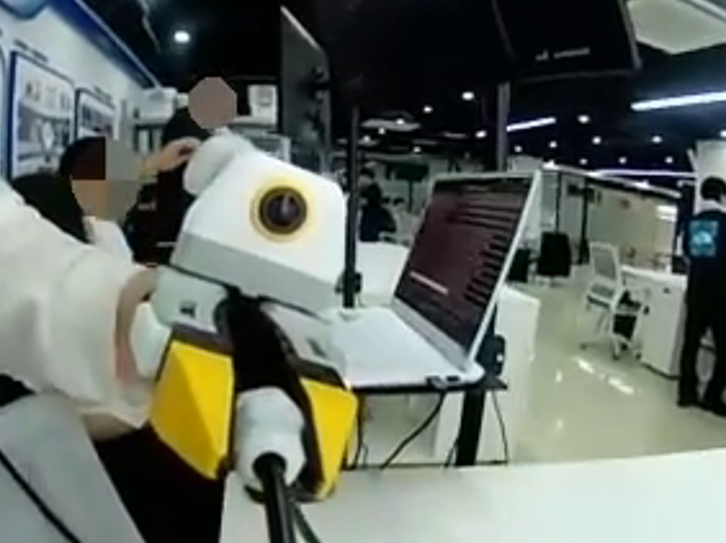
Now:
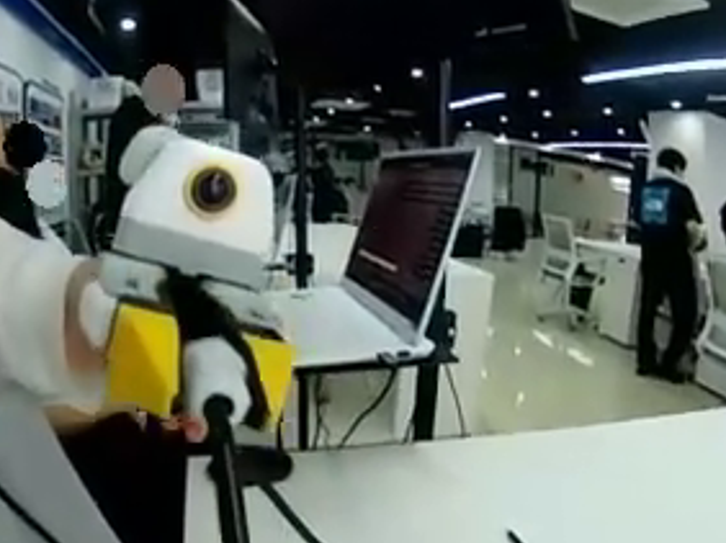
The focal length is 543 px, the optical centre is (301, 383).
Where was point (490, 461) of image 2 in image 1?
[533, 490]
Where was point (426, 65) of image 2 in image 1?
[480, 88]
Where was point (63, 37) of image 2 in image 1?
[116, 46]
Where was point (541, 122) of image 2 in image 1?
[591, 148]
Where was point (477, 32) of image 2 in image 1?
[538, 55]
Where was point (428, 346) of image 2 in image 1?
[478, 371]
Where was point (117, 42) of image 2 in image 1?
[170, 54]
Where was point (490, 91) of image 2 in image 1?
[541, 115]
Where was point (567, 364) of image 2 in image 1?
[608, 392]
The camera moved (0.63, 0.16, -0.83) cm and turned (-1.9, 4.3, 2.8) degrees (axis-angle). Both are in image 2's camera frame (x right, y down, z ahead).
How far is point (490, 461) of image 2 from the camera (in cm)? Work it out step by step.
Match in image 1: (533, 490)
Lens distortion: too large to triangulate
Depth ≈ 68.2 cm
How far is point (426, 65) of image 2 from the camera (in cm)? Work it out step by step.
Match in image 1: (480, 88)
Lens distortion: too large to triangulate
Depth ≈ 59.1 cm
